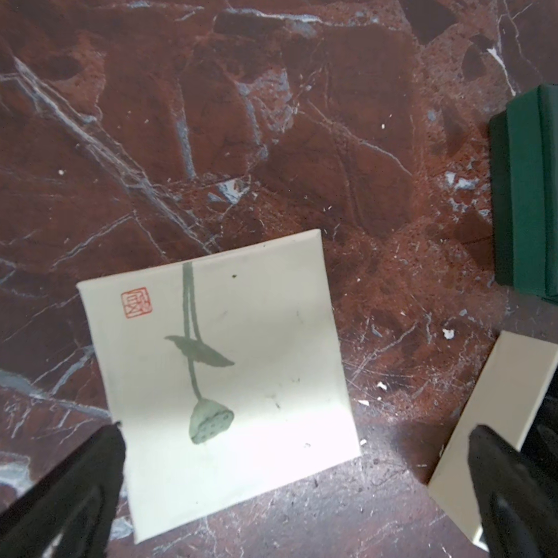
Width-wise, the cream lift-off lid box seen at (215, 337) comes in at 8 centimeters.
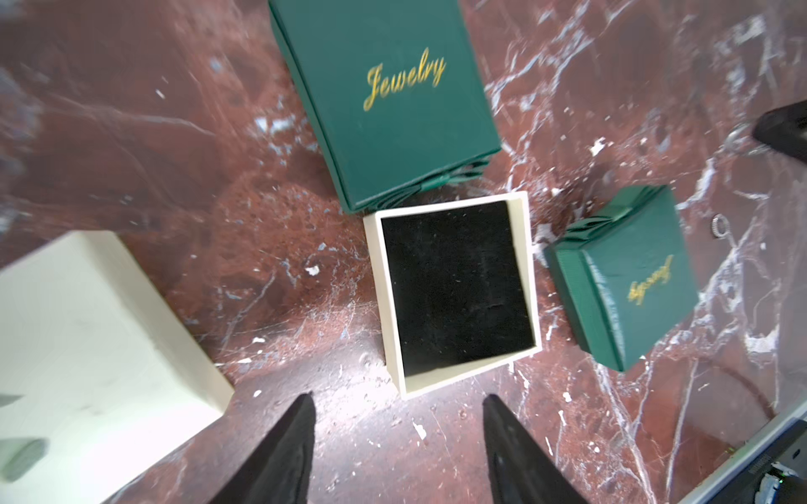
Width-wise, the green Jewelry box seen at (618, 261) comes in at 9 centimeters.
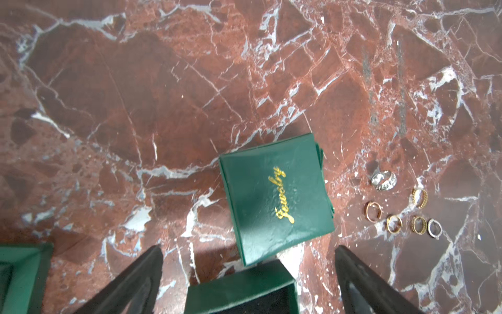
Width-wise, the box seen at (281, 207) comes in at 8 centimeters.
